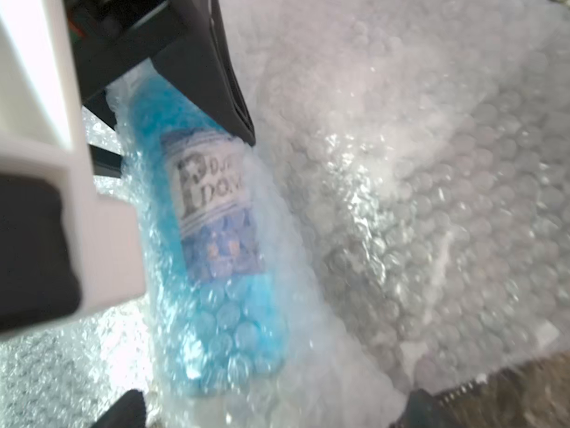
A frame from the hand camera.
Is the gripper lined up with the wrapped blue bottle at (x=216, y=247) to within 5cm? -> Yep.
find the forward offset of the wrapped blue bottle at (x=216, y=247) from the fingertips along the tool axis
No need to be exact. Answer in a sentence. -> Only counting the approach direction, the wrapped blue bottle at (x=216, y=247) is forward of the fingertip plane by 5cm.
